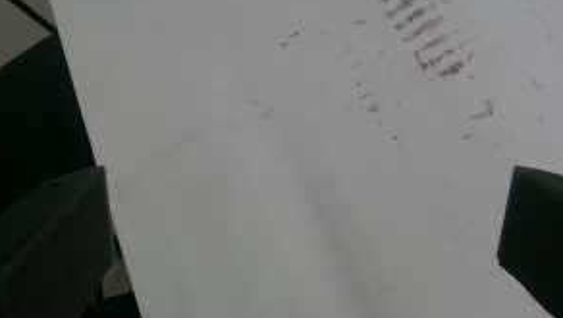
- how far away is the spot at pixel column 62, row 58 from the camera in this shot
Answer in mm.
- 443 millimeters from the camera.
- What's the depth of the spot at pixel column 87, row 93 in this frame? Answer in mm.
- Maybe 303 millimeters.
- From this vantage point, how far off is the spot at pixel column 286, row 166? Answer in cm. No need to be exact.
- It's 26 centimeters away.
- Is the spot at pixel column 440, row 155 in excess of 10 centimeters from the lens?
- Yep.
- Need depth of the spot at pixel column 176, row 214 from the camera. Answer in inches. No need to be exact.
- Estimated at 10 inches.
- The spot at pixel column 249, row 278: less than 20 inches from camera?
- Yep.
